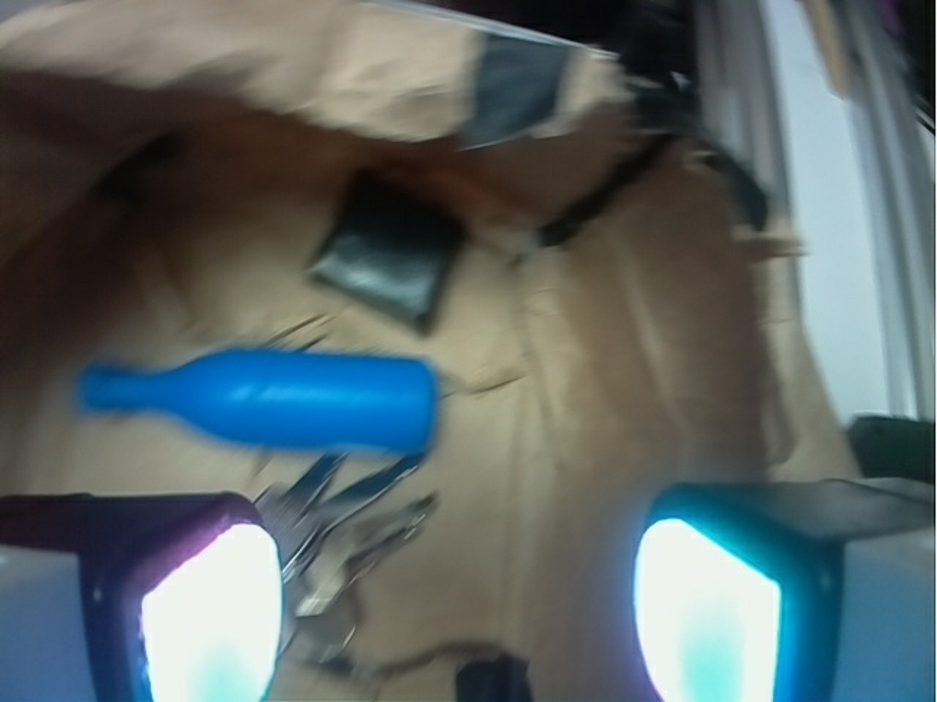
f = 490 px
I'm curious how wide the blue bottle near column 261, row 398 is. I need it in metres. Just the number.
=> 0.030
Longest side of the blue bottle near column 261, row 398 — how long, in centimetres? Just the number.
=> 11.3
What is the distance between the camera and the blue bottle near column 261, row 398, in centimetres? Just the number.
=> 15.0
